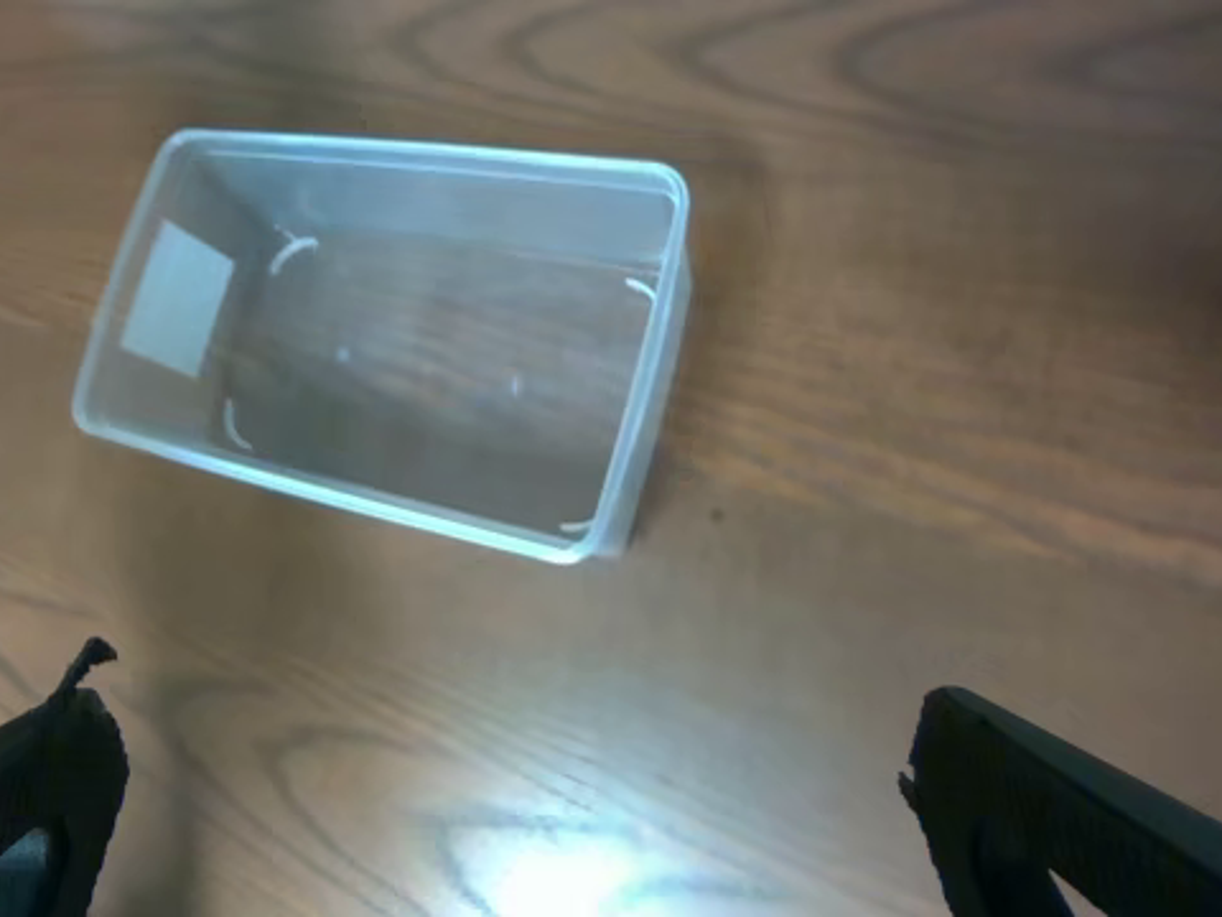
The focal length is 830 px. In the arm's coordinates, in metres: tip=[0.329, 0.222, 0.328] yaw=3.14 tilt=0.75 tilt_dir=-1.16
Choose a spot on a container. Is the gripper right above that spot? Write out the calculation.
Container: at (390, 319)
Going straight down, the gripper lands at: (755, 690)
Offset right in the image ≈ -0.204 m
Offset up in the image ≈ 0.221 m
Image right, in the arm's axes = (cos(yaw), sin(yaw)) = (cos(3.14), sin(3.14)) = (-1.000, 0.002)
Image up, in the arm's axes = (-sin(yaw), cos(yaw)) = (-0.002, -1.000)
Move = offset right × image right + offset up × image up = -0.204 × (-1.000, 0.002) + 0.221 × (-0.002, -1.000) = (0.204, -0.221) m
Goal = tip + move = (0.329, 0.222) + (0.204, -0.221) = (0.533, 0.001) m
Distance to move = √(0.204² + (-0.221)²) = 0.301 m
Lined up (within 0.02 m)? 0.301 ≥ 0.02, so no
